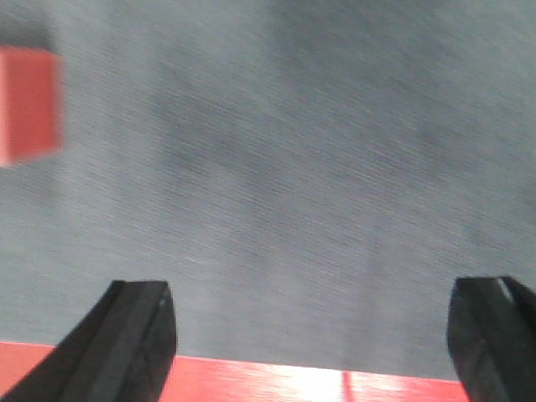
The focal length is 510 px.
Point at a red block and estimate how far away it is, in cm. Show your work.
Position in the image: (13, 105)
Opposite edges: (17, 48), (17, 162)
Apparent size = 162 - 48 = 114 px
True size: about 3.6 cm
Distance from the camera = focal length * true size / apparent size = 510 * 3.6 / 114 = 16.1 cm
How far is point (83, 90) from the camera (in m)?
0.183
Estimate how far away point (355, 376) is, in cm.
19.8
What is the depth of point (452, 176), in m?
0.178
